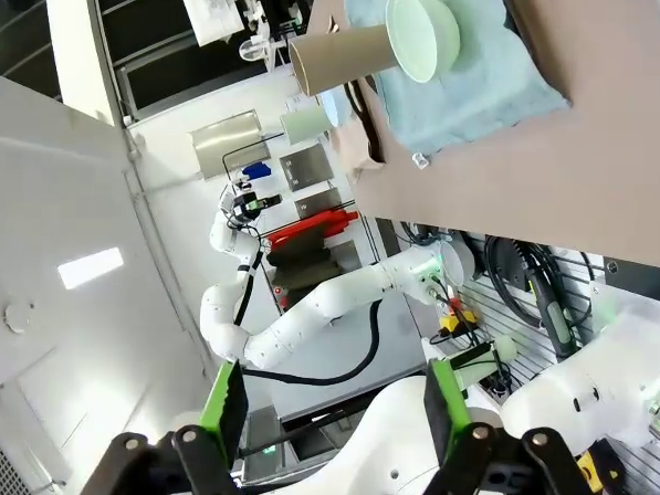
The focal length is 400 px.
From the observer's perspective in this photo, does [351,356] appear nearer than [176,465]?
No

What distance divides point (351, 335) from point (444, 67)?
4.395 metres

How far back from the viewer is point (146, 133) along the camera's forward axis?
159.57 inches

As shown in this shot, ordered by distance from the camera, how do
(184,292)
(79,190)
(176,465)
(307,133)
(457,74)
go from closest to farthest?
(176,465)
(457,74)
(307,133)
(79,190)
(184,292)

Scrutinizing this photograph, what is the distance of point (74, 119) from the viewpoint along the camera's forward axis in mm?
2711

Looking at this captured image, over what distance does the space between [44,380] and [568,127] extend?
2.301 meters

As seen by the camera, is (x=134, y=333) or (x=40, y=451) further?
(x=134, y=333)

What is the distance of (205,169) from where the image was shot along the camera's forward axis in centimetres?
424.0

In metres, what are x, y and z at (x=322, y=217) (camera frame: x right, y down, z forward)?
(-0.084, -0.333, 4.374)

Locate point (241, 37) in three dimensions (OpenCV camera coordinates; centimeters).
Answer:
(-96.3, -232.3, 393.0)

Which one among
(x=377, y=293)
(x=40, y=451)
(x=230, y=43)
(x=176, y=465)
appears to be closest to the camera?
(x=176, y=465)

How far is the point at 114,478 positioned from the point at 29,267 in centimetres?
238.1

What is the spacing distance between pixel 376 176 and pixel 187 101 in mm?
3781

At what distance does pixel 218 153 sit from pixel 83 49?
1.960 meters

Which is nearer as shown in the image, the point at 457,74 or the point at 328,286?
the point at 457,74

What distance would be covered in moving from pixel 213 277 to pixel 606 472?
436.9cm

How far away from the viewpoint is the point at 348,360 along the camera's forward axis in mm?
4657

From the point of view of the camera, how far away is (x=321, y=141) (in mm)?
4357

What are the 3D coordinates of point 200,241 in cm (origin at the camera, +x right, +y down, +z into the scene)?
(-146.0, -7.5, 437.7)

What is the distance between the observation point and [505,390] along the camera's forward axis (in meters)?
0.939

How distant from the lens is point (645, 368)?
0.349 meters

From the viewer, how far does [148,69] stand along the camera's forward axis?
12.659 ft

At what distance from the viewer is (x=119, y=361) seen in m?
2.593
